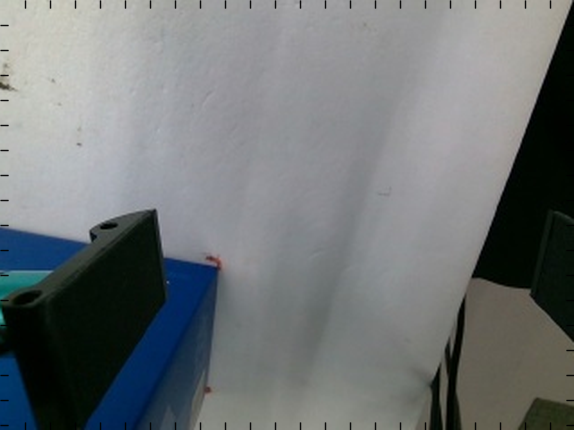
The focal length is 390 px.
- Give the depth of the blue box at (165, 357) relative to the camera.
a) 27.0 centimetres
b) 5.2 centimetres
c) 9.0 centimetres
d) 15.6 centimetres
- d
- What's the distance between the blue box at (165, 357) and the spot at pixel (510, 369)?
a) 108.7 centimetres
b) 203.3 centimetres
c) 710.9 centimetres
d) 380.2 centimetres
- a
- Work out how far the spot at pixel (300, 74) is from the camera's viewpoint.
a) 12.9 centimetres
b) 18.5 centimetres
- b
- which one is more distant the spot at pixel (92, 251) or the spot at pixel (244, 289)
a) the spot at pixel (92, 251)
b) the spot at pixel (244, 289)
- b
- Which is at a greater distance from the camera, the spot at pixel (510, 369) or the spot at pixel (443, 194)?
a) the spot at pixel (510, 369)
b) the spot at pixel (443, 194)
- a
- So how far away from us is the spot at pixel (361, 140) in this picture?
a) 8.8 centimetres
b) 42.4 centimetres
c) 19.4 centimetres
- c
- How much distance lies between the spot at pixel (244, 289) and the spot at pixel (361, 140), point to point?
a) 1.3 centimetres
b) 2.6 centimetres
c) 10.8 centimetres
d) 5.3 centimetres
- c
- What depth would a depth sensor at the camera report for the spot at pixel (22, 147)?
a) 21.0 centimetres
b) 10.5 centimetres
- a
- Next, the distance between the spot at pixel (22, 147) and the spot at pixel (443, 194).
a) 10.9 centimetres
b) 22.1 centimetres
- b
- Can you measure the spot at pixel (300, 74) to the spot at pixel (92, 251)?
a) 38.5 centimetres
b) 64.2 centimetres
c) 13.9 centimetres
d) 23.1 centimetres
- c
